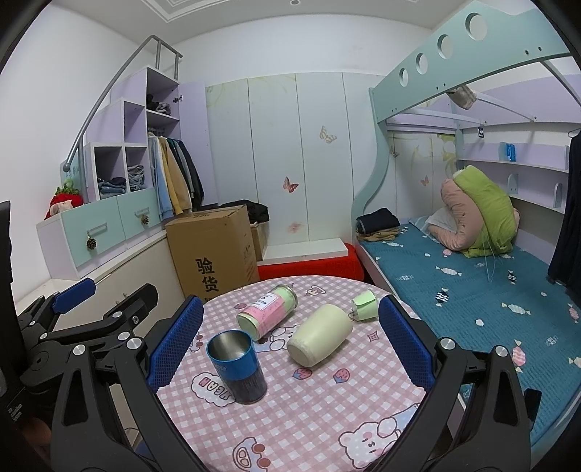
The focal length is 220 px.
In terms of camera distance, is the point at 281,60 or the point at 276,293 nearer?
the point at 276,293

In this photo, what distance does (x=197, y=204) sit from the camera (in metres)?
1.66

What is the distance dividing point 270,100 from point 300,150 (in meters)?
0.50

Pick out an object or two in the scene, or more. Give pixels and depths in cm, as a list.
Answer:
- cup (236, 367): 24.3 cm

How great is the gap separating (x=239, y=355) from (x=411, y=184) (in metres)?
1.97

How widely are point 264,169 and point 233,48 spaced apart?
121.8cm

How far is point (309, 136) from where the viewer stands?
1.68 m

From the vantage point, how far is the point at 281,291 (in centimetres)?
48.1

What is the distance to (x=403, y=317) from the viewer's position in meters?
0.09

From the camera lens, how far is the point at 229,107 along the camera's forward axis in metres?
1.61

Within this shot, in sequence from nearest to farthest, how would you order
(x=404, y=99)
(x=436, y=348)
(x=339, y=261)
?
1. (x=436, y=348)
2. (x=404, y=99)
3. (x=339, y=261)

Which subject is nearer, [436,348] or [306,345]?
[436,348]

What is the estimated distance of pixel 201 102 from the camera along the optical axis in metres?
1.53

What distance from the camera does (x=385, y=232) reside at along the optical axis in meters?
1.59

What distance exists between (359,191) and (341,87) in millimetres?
914

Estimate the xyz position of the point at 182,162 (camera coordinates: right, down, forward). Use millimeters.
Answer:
(-805, -527, 1452)

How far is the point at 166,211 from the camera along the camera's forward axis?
1.26 metres

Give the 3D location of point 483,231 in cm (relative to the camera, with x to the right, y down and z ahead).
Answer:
(121.8, -1.5, 102.5)
